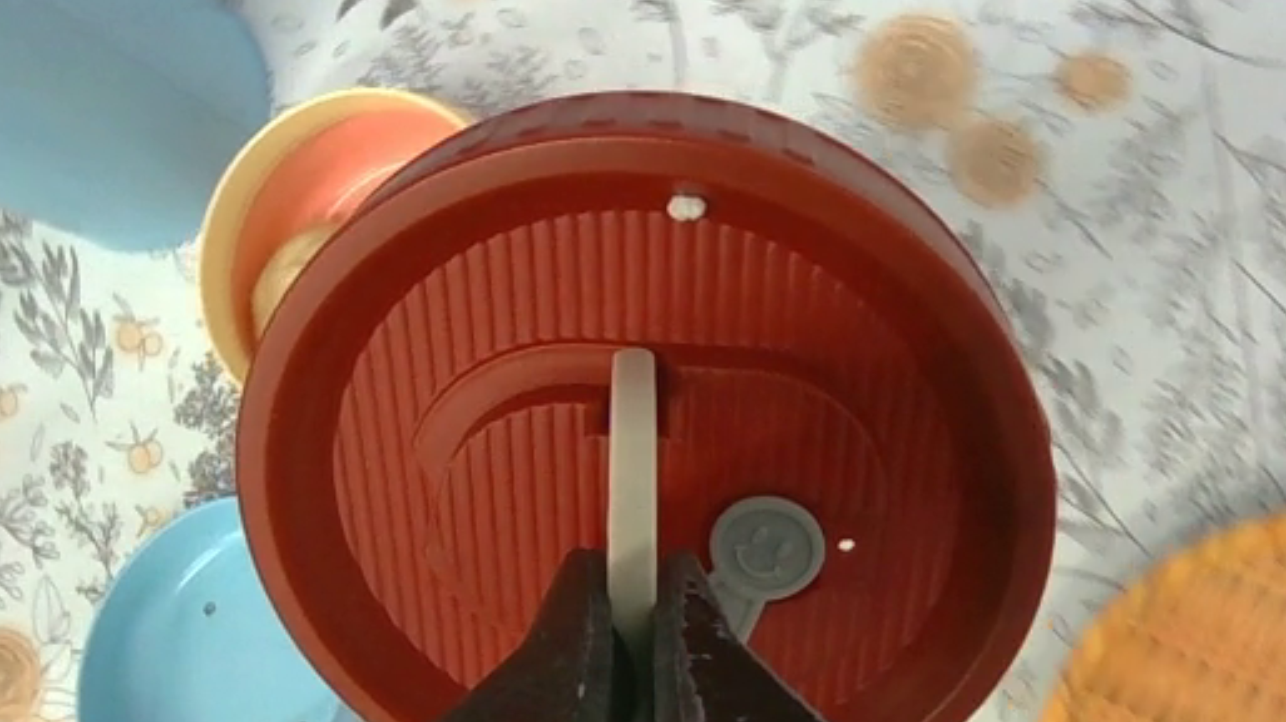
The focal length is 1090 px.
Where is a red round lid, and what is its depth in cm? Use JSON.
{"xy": [673, 226], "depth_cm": 13.7}
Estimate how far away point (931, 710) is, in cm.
15.8
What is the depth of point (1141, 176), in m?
0.337
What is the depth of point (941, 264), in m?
0.134
